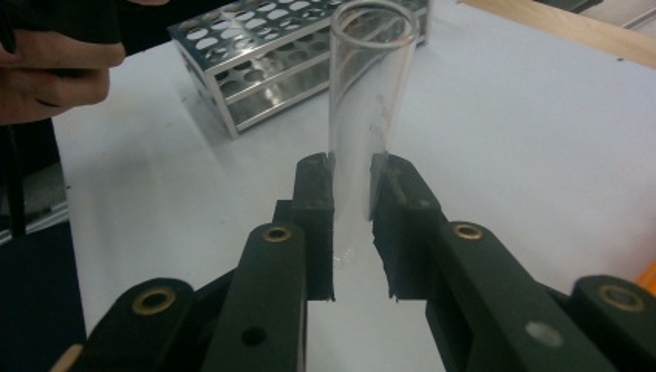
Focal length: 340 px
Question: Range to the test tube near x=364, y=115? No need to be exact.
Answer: It's 7 centimeters away.

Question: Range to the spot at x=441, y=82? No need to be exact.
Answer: It's 33 centimeters away.

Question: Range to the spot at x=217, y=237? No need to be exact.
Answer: It's 25 centimeters away.

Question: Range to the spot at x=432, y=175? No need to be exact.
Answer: It's 26 centimeters away.

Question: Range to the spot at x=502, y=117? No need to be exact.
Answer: It's 29 centimeters away.

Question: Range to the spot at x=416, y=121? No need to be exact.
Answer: It's 30 centimeters away.

